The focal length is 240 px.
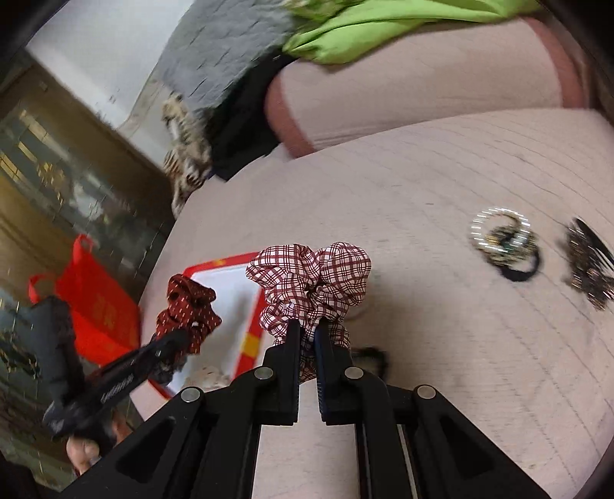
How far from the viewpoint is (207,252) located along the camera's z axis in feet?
1.699

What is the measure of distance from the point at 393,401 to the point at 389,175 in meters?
0.324

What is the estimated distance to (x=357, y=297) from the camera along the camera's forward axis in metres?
0.141

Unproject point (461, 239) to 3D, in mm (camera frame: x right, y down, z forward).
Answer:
(167, -27, 209)

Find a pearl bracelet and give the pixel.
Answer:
(498, 230)

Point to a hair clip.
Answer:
(587, 265)

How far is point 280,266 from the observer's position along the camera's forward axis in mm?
138

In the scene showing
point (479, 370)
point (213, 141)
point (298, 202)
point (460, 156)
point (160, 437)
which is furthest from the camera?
point (213, 141)

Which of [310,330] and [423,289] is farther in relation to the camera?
[423,289]

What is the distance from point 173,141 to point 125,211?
53.0 centimetres

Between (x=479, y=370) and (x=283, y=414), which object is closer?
(x=283, y=414)

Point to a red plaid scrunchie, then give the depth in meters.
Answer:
[310, 280], 0.134 meters

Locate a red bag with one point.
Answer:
[96, 307]

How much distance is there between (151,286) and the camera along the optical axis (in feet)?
2.169

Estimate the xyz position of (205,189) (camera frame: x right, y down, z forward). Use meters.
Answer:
(-0.342, -0.265, 0.752)

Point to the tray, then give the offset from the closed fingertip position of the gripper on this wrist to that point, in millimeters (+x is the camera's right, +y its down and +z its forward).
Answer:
[253, 330], offset (-62, 45, 152)

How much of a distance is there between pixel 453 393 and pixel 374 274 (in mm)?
152

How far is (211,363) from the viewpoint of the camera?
30.8 cm

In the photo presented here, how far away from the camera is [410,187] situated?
0.927 feet

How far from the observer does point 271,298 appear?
0.135 metres

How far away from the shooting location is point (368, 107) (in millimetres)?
383

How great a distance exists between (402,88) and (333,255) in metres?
0.409
